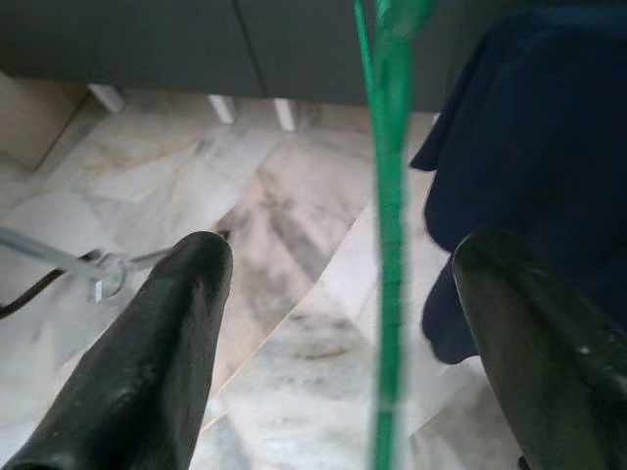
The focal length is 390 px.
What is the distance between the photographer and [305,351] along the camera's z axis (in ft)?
2.63

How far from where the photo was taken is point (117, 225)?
1.01m

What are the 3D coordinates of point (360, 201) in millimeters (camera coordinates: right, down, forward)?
(110, -82, 931)

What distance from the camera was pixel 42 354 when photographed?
887 millimetres

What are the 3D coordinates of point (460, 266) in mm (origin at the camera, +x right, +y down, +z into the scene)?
(35, 7, 94)

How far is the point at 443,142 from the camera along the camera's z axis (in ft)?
0.96

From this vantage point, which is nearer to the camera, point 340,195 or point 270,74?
point 270,74

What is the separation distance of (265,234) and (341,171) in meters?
0.24

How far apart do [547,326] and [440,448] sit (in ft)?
2.46

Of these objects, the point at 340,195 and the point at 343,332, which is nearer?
the point at 343,332

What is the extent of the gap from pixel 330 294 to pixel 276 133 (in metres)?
0.47

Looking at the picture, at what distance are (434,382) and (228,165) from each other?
0.71m

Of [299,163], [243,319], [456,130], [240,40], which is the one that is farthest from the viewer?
[299,163]

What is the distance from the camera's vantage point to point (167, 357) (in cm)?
6.1

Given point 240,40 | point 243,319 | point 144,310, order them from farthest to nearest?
point 243,319, point 240,40, point 144,310

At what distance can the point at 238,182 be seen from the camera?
39.66 inches

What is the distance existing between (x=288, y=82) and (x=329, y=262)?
0.39 m

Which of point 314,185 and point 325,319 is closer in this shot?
point 325,319

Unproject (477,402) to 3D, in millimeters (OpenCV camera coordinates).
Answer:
(302, 308, 717)

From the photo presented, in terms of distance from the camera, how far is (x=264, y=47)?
716 mm

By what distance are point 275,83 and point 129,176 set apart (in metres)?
0.53

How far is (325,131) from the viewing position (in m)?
1.04

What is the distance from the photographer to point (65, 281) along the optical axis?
3.143ft
